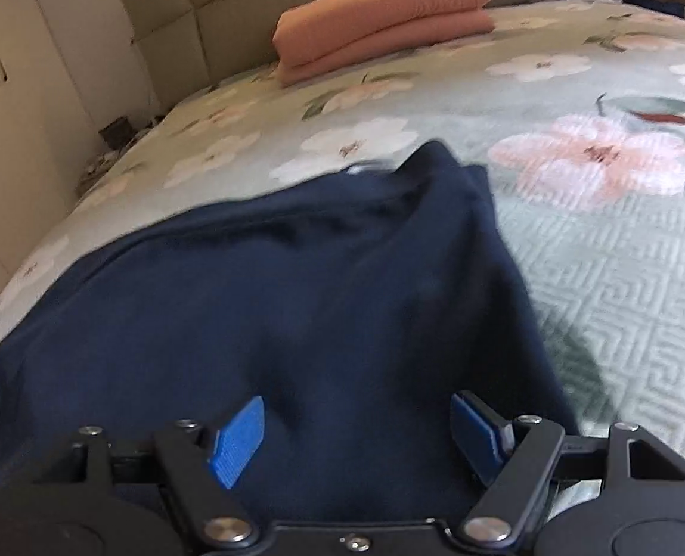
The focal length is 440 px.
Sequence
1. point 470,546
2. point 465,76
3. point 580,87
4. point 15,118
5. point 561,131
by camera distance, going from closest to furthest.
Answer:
point 470,546 → point 561,131 → point 580,87 → point 465,76 → point 15,118

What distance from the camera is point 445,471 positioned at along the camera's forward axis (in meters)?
0.18

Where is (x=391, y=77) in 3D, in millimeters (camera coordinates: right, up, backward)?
(98, 417, -847)

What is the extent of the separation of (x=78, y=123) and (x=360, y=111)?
71.08 inches

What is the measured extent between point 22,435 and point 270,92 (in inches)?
43.39

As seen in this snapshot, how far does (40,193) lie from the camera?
153.0 centimetres

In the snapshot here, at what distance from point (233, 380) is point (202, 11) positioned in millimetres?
1703

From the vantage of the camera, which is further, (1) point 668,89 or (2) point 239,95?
(2) point 239,95

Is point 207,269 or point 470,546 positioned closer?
point 470,546

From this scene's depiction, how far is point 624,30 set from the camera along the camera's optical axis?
2.559 ft

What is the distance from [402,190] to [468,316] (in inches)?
5.45

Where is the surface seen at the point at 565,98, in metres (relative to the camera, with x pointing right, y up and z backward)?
(0.301, 0.248, -0.514)

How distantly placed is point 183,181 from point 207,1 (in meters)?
1.18

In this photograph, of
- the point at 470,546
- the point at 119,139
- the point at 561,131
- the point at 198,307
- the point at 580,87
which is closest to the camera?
the point at 470,546

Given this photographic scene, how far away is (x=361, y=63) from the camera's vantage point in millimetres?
1058

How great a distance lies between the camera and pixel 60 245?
72.9 centimetres

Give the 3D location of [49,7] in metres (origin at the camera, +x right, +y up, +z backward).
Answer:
(-1.471, 1.355, -1.529)

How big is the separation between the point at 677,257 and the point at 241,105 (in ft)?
3.63

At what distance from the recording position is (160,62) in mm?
1555

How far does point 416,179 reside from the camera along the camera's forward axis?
33.9cm

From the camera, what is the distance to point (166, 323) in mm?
293

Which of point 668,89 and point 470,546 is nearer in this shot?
point 470,546

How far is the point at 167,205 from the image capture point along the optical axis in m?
0.65
